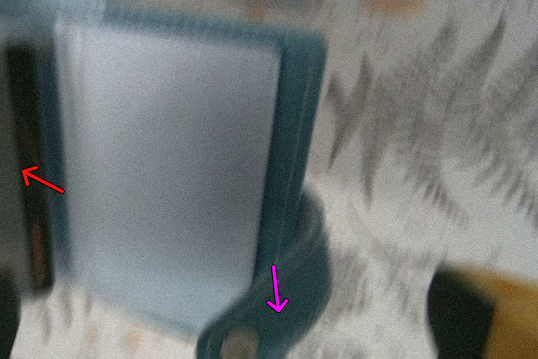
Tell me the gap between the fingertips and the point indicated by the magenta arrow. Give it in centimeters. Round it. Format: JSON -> {"value_cm": 2}
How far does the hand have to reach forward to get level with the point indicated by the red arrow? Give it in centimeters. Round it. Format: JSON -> {"value_cm": 4}
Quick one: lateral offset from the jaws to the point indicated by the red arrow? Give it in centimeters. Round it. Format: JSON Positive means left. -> {"left_cm": 6}
